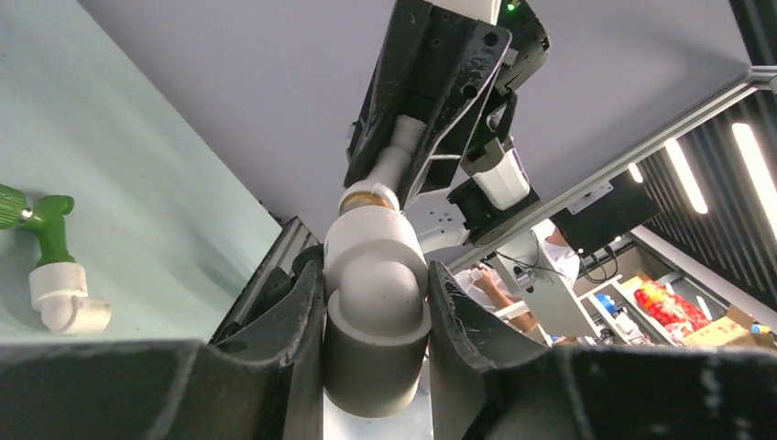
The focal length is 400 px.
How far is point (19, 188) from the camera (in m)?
0.384
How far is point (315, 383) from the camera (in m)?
0.094
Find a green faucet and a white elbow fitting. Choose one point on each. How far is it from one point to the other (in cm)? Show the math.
Green faucet: pixel (38, 217), depth ~ 35.6 cm
White elbow fitting: pixel (73, 313), depth ~ 32.6 cm
Gap in the image plane ~ 9.8 cm
Depth gap = 35.6 - 32.6 = 3.0 cm
Straight-line distance = sqrt(gap in the image plane**2 + depth gap**2) = sqrt(9.8**2 + 3.0**2) = 10.2 cm
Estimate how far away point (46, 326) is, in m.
0.335
